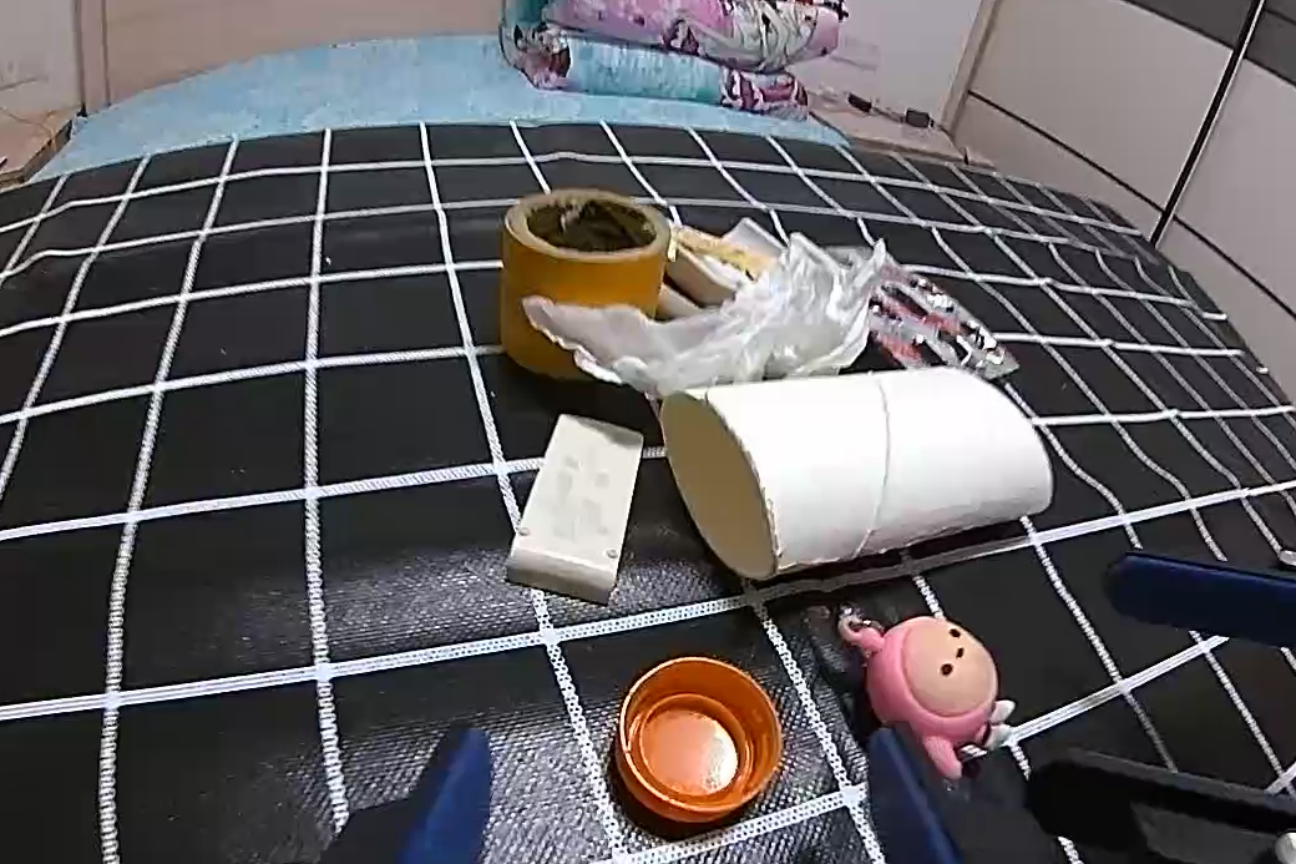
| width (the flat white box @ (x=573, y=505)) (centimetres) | 2.4 |
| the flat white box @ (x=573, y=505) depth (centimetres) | 17.7 |
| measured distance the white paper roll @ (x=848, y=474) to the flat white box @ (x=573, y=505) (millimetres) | 63 |
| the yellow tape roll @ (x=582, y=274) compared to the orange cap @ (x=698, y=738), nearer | orange cap |
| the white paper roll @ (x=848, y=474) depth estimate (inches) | 6.6 |
